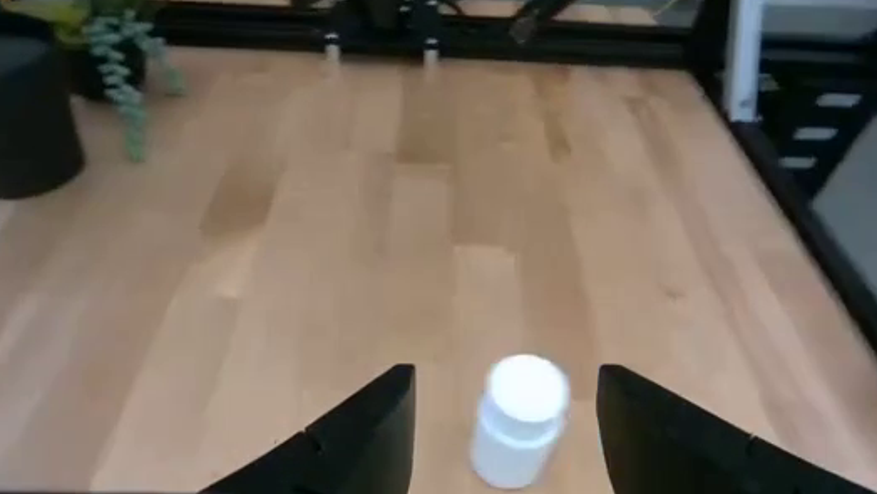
Operator: How much is the width of the bottle, in centimetres? A rough figure will do.
Robot: 4 cm
Operator: Tell me the distance from the viewpoint to the bottle. Measure in centimetres. A rough figure will do.
Robot: 24 cm
